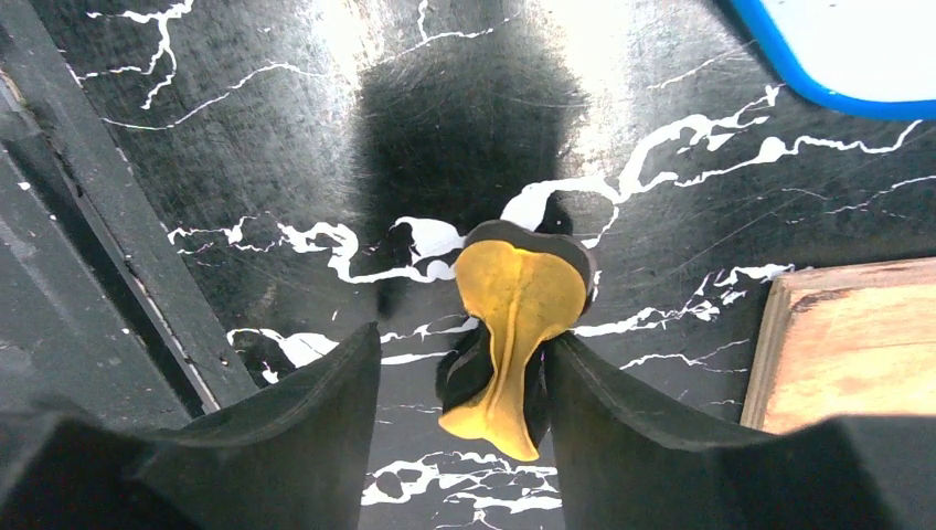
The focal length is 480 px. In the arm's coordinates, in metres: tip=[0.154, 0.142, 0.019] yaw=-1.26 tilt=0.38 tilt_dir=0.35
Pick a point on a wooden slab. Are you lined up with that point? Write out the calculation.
Wooden slab: pixel (847, 342)
Spot straight below the gripper: (445, 310)
Gap right in the picture: about 0.125 m
Gap up in the picture: about -0.003 m
Picture right, in the arm's axes = (cos(yaw), sin(yaw)) = (cos(-1.26), sin(-1.26)) = (0.306, -0.952)
Picture up, in the arm's axes = (-sin(yaw), cos(yaw)) = (0.952, 0.306)
Move = gap right * picture right + gap up * picture up = 0.125 * (0.306, -0.952) + (-0.003) * (0.952, 0.306) = (0.035, -0.120) m
Target = tip + move = (0.154, 0.142) + (0.035, -0.120) = (0.189, 0.022) m
Distance to move = sqrt(0.035^2 + (-0.120)^2) = 0.125 m
Lined up (within 0.02 m)? 0.125 >= 0.02, so no
